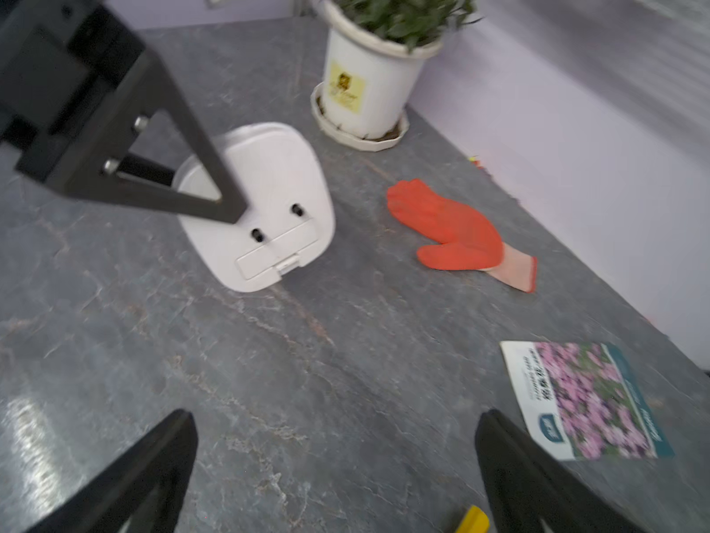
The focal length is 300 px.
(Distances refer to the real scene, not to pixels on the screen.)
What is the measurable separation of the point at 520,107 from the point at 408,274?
0.331 metres

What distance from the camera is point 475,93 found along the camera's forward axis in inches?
20.83

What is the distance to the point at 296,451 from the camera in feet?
0.832

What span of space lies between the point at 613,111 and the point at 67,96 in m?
0.552

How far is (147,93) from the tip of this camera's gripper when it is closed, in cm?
12.5

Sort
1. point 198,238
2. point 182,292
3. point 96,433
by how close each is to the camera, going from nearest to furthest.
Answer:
1. point 198,238
2. point 96,433
3. point 182,292

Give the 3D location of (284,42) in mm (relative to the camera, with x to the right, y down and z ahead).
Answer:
(-143, -421, 582)

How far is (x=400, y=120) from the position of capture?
529 mm

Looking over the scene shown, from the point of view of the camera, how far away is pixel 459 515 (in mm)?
269

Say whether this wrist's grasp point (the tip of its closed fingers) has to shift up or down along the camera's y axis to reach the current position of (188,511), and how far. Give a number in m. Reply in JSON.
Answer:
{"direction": "down", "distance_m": 0.118}

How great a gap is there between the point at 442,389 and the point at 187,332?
0.260 metres

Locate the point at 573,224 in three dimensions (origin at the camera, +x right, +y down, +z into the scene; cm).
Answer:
(33.8, -6.2, 49.0)

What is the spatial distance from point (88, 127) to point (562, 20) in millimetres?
558

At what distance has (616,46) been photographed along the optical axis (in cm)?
38.8

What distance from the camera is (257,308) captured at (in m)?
0.302

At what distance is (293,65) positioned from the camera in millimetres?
551

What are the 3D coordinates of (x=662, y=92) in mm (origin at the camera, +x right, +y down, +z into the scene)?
(359, -191, 373)

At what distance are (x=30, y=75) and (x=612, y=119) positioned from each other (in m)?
0.561

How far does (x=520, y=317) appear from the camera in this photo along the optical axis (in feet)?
1.314

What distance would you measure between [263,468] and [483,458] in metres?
0.207

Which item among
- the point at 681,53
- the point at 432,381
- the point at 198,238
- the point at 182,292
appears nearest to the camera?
the point at 198,238

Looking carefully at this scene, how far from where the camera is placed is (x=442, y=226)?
1.361 feet

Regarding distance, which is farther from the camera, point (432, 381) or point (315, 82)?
point (315, 82)

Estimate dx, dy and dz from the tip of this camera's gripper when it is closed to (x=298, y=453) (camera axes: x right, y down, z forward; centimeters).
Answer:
(-4.2, 9.8, 15.7)

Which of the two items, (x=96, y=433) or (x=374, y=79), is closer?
(x=96, y=433)

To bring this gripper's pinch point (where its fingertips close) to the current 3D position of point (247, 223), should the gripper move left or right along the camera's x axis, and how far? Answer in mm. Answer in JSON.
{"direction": "left", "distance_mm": 52}

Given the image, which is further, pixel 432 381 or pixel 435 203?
pixel 435 203
